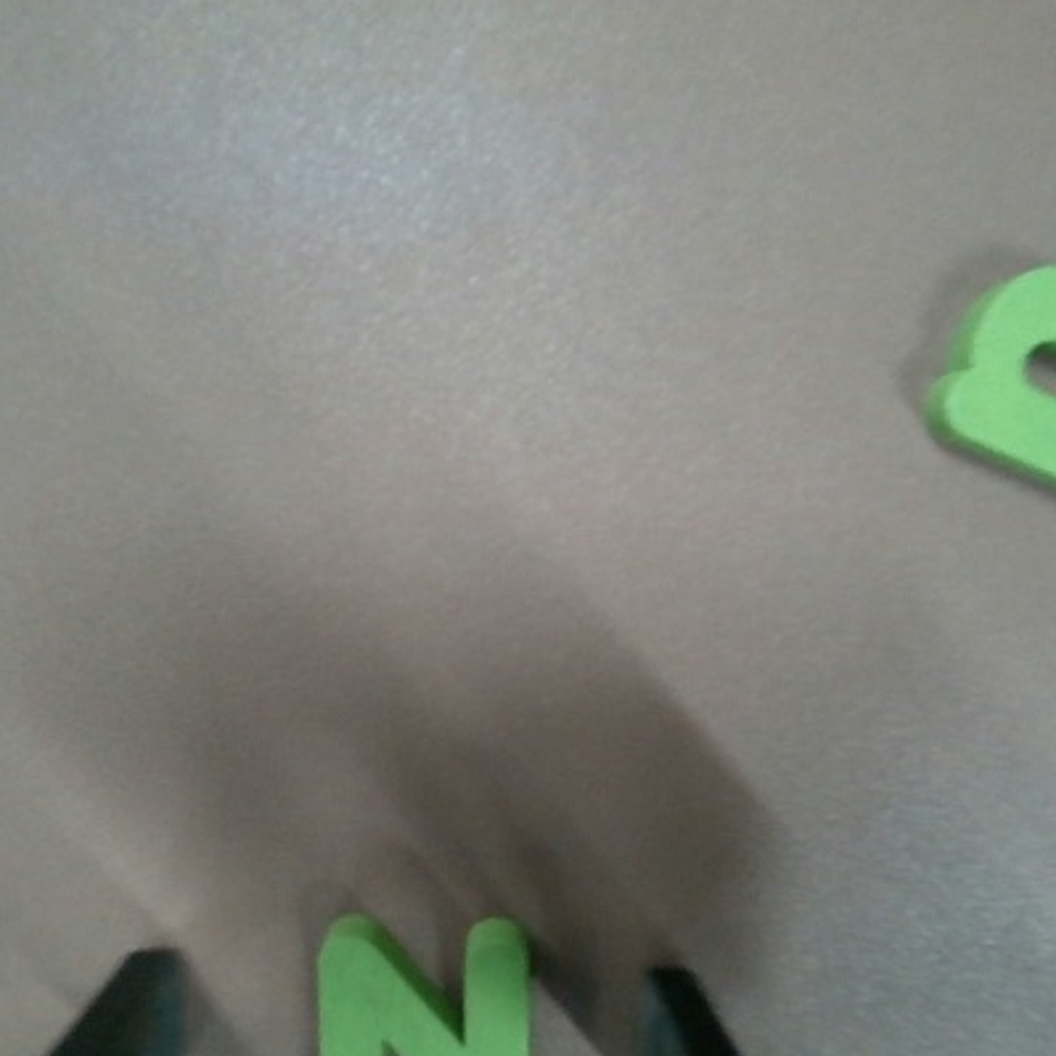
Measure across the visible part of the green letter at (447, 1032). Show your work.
Real size: about 2.9 cm
Edge pixels: (322, 1030), (529, 1034)
Apparent size = sqrt((529 - 322)^2 + (1034 - 1030)^2) = 207 px
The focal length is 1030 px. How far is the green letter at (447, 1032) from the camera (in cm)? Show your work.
Distance from the camera = focal length * real size / apparent size = 1030 * 2.9 / 207 = 14.4 cm
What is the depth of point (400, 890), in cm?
14.8
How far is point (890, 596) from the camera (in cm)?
13.7
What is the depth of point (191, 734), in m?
0.15
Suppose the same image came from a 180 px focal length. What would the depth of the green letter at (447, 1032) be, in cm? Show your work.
Distance from the camera = focal length * real size / apparent size = 180 * 2.9 / 207 = 2.5 cm
